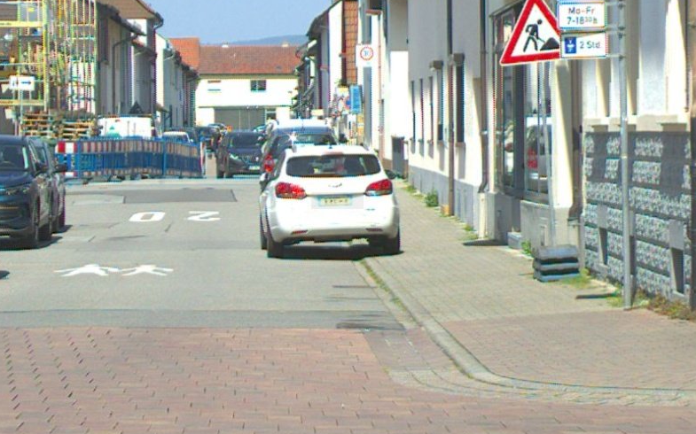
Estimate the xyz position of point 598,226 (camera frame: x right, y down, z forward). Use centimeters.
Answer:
(259, 9, 3159)

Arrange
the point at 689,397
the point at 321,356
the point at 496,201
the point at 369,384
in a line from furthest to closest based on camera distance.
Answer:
the point at 496,201 → the point at 321,356 → the point at 369,384 → the point at 689,397

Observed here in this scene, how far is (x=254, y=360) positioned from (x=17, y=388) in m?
3.21

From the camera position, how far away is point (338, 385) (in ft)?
60.1

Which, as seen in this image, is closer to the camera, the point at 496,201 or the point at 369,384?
the point at 369,384

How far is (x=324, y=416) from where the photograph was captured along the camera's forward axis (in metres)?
16.0

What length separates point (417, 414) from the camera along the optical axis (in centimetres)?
1637

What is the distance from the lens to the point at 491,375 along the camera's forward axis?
19511mm

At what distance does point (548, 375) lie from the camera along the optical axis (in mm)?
18631

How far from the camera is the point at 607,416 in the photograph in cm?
1602

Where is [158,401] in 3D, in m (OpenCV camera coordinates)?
(-1.07, 1.04, 17.19)

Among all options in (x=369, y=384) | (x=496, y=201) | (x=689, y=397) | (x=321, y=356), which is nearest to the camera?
(x=689, y=397)

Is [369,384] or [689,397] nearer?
[689,397]

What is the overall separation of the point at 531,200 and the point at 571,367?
887 inches

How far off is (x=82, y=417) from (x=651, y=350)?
5.73 meters

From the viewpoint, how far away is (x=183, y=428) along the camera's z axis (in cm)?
1549

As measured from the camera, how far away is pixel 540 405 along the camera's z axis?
17.1 m

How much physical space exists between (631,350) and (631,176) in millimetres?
8789

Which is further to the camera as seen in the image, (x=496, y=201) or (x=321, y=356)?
(x=496, y=201)

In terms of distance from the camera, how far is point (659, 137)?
89.8ft

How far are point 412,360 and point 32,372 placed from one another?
3021mm

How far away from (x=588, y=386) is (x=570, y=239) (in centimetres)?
1789

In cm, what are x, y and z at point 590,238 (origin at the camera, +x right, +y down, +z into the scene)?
(276, 25, 3453)
